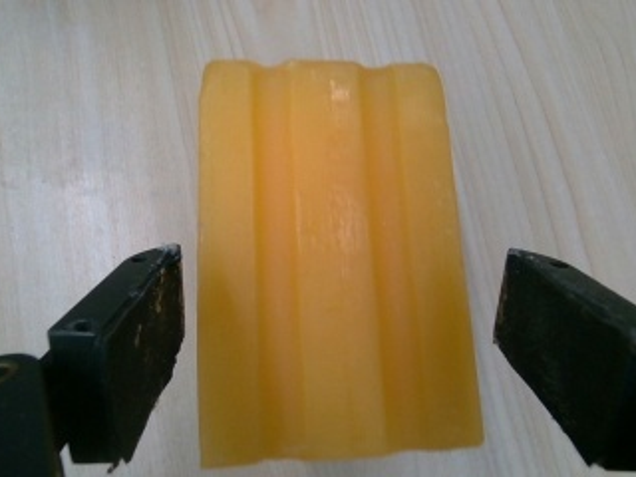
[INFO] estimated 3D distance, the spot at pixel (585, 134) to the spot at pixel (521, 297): 7.3 inches
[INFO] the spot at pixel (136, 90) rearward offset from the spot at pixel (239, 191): 3.6 inches
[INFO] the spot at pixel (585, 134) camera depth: 9.1 inches
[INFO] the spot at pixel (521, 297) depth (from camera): 3.5 inches
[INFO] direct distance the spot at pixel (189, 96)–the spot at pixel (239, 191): 4.6 inches
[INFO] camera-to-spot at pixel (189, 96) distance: 8.2 inches
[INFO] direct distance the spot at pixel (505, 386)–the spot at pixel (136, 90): 8.8 inches
